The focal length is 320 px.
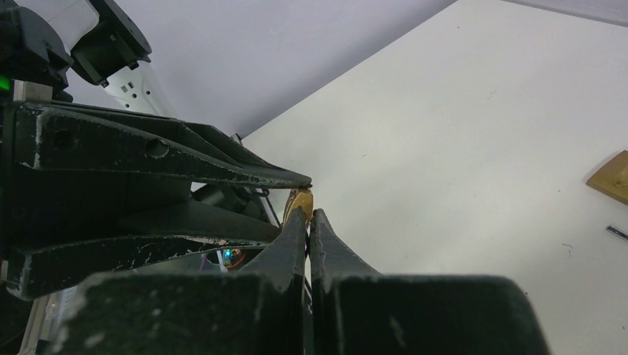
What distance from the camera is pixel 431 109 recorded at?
0.616 meters

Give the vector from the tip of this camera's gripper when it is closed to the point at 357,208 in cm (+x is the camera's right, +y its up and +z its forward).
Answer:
(7.8, -3.3, 39.5)

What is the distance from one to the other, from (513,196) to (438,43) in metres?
0.444

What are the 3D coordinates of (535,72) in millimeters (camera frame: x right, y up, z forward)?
(402, 193, 573)

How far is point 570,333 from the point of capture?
1.106ft

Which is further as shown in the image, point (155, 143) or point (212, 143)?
point (212, 143)

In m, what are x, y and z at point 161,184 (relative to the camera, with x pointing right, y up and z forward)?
(-0.083, -0.003, 0.174)

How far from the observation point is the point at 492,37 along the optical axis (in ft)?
2.223

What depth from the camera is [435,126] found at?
1.925ft

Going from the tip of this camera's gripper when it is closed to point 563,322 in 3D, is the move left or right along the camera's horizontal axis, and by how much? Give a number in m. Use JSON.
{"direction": "right", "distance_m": 0.274}

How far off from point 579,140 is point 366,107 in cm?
37.2

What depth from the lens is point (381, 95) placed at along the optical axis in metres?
0.702

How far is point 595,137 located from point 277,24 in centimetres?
62.4

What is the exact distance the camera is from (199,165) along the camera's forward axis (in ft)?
0.485

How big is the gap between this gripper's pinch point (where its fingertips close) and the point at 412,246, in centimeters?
35.6

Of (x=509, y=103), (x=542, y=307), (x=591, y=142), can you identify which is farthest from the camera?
(x=509, y=103)

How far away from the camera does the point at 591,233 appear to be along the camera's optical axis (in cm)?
38.5

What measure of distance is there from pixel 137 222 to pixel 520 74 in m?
0.670

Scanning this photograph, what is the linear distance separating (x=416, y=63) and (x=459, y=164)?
1.032 ft

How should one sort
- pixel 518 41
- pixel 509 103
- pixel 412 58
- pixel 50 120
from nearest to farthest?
pixel 50 120
pixel 509 103
pixel 518 41
pixel 412 58

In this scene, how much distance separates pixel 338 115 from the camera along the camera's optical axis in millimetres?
719

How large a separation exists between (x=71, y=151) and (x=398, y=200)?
467 mm

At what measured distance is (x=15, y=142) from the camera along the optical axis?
4.36 inches

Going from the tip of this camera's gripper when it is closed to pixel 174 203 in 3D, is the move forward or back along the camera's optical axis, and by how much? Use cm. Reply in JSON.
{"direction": "forward", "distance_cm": 3.6}

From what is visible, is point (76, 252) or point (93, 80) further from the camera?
point (93, 80)

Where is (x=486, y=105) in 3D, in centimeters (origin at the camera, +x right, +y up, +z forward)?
(31.3, 13.2, 57.0)

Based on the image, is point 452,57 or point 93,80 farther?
point 452,57
